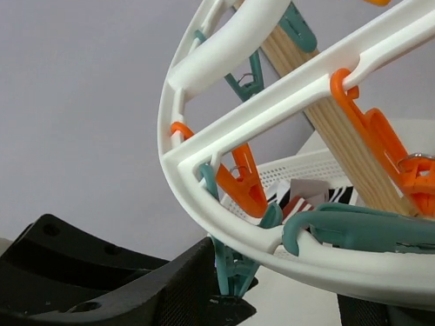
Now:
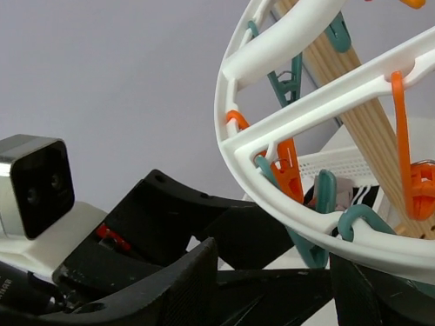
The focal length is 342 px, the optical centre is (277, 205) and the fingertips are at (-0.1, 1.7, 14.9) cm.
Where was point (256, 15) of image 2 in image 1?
[204, 24]
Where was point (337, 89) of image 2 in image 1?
[283, 91]
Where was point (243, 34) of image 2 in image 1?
[191, 43]
